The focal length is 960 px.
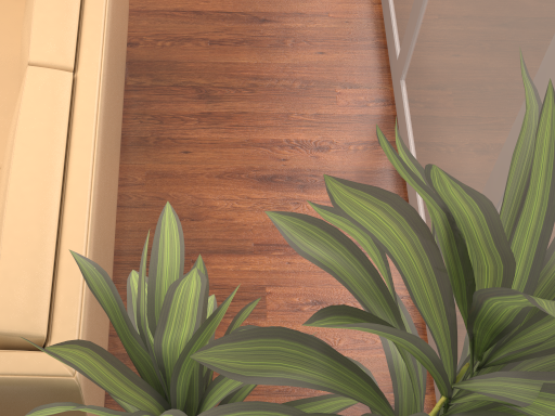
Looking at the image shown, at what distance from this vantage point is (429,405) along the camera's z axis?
293 centimetres

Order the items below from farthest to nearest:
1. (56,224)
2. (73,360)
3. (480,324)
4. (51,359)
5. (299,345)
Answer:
(56,224)
(51,359)
(73,360)
(299,345)
(480,324)

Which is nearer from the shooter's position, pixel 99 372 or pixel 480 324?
pixel 480 324

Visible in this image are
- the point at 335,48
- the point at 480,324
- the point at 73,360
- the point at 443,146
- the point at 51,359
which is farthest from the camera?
the point at 335,48

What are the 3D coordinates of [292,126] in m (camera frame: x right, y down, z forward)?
(0.05, -0.30, 3.53)

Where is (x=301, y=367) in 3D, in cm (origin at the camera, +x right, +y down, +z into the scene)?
(3, 18, 109)

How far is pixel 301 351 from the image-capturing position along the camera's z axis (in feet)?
3.58

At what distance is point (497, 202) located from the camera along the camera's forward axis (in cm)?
243

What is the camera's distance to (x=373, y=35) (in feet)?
12.6

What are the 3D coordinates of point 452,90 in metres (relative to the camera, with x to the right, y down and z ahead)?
(0.51, -0.34, 2.88)

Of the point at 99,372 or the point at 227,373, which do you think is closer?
the point at 227,373

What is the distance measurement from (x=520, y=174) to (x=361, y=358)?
2.01 m

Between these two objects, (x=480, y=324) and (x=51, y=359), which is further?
(x=51, y=359)

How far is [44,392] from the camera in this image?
2040mm

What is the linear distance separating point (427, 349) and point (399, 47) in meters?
2.71

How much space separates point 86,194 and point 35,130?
8.6 inches

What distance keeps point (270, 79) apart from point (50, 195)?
1.56 metres

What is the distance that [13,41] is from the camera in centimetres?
310

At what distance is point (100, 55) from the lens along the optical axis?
8.42 feet

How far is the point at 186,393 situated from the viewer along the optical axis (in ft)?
4.90

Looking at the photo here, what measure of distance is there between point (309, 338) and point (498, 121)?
1.50 m

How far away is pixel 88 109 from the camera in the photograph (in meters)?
2.45

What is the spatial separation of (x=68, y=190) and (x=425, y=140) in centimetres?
133
